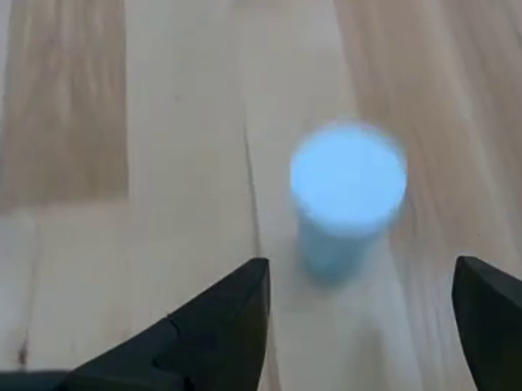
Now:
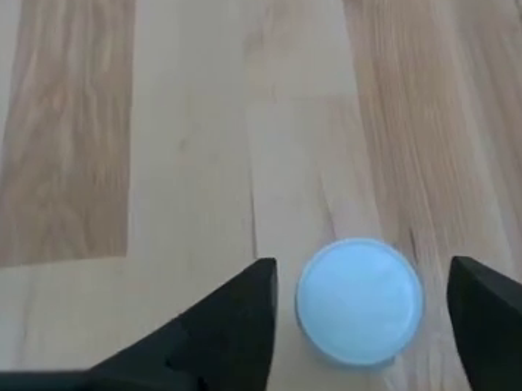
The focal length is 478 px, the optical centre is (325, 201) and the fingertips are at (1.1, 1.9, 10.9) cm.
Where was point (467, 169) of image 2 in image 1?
[449, 109]
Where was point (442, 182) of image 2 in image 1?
[426, 121]
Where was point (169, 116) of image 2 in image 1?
[162, 70]
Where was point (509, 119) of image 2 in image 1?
[486, 62]
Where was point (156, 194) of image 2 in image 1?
[153, 141]
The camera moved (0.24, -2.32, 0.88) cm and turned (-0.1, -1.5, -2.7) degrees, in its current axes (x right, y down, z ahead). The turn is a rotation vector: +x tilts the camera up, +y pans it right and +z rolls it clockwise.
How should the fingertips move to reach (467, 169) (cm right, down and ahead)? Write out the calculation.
Same point in image 1: (449, 109)
Lens distortion: small
With the camera's turn undone = (449, 109) rotated by (0.1, 1.5, 2.7) degrees = (467, 114)
Disparity in y = 114 - 169 = -55 px
Pixels from centre = 114 - 201 = -87 px
Depth = (focal length · move down - pixels from centre · move ahead) / disparity = (478 · (-2.32) - (-87) · 0.88) / (-55) = (-1108.96 - (-76.56)) / (-55) = -1032.4 / (-55) = 18.8 cm
Right of the camera = (x - centre x) · depth / focal length = (467 - 325) · 18.8 / 478 = 5.6 cm
Down from the camera = (y - centre y) · depth / focal length = (169 - 201) · 18.8 / 478 = -1.3 cm
From the fingertips = (right, down, depth) - fingertips = (5.6, -1.3, 18.8) - (1.1, 1.9, 10.9) = (4.5, -3.2, 7.9) cm
Between the fingers? no
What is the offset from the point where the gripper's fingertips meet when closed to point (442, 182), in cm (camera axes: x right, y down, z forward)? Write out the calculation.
Same point in image 1: (426, 121)
Lens distortion: small
With the camera's turn undone = (426, 121) rotated by (0.1, 1.5, 2.7) degrees = (443, 125)
Disparity in y = 125 - 182 = -57 px
Pixels from centre = 125 - 201 = -76 px
Depth = (focal length · move down - pixels from centre · move ahead) / disparity = (478 · (-2.32) - (-76) · 0.88) / (-57) = (-1108.96 - (-66.88)) / (-57) = -1042.08 / (-57) = 18.3 cm
Right of the camera = (x - centre x) · depth / focal length = (442 - 325) · 18.3 / 478 = 4.5 cm
Down from the camera = (y - centre y) · depth / focal length = (182 - 201) · 18.3 / 478 = -0.7 cm
From the fingertips = (right, down, depth) - fingertips = (4.5, -0.7, 18.3) - (1.1, 1.9, 10.9) = (3.4, -2.6, 7.4) cm
Between the fingers? no
